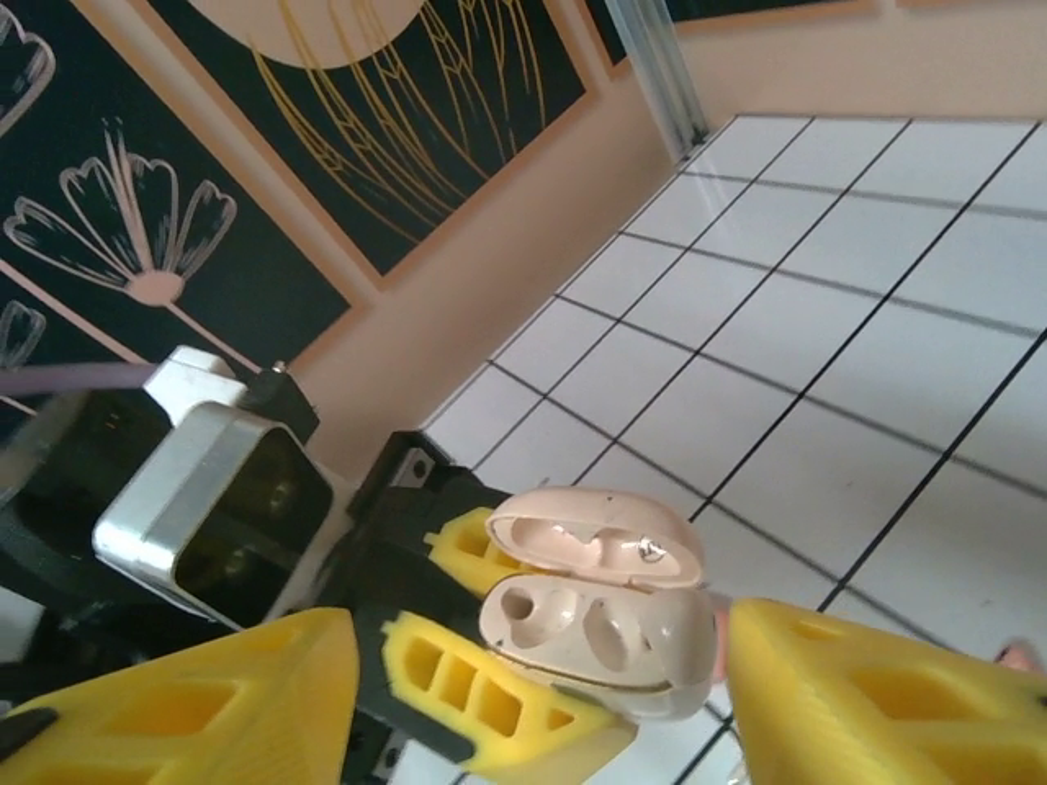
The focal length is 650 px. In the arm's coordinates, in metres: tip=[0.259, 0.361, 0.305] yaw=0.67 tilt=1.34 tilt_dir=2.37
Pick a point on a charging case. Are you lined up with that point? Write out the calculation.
Charging case: at (597, 628)
Spot straight below the gripper: below the image
Offset right in the image ≈ -0.009 m
Offset up in the image ≈ 0.026 m
Image right, in the arm's axes = (cos(yaw), sin(yaw)) = (cos(0.67), sin(0.67)) = (0.784, 0.621)
Image up, in the arm's axes = (-sin(yaw), cos(yaw)) = (-0.621, 0.784)
Move = offset right × image right + offset up × image up = -0.009 × (0.784, 0.621) + 0.026 × (-0.621, 0.784) = (-0.023, 0.015) m
New position = tip + move = (0.259, 0.361) + (-0.023, 0.015) = (0.236, 0.376) m
Length of the move = √((-0.023)² + 0.015²) = 0.027 m
Lined up (within 0.02 m)? 0.027 ≥ 0.02, so no
